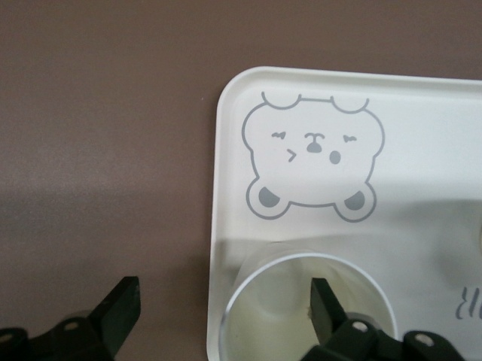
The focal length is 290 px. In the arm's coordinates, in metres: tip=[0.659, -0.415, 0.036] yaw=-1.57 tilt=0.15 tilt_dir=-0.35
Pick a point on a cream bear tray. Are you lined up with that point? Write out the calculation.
Cream bear tray: pixel (354, 167)
Going straight down, the gripper lands at: (225, 293)
Gap right in the picture ≈ 0.094 m
Gap up in the picture ≈ 0.075 m
Picture right, in the arm's axes = (cos(yaw), sin(yaw)) = (cos(-1.57), sin(-1.57)) = (0.001, -1.000)
Picture up, in the arm's axes = (-sin(yaw), cos(yaw)) = (1.000, 0.001)
Move = gap right * picture right + gap up * picture up = 0.094 * (0.001, -1.000) + 0.075 * (1.000, 0.001) = (0.075, -0.094) m
Goal = tip + move = (0.659, -0.415) + (0.075, -0.094) = (0.734, -0.509) m
Distance to move = sqrt(0.075^2 + (-0.094)^2) = 0.120 m
Lined up (within 0.02 m)? 0.120 >= 0.02, so no
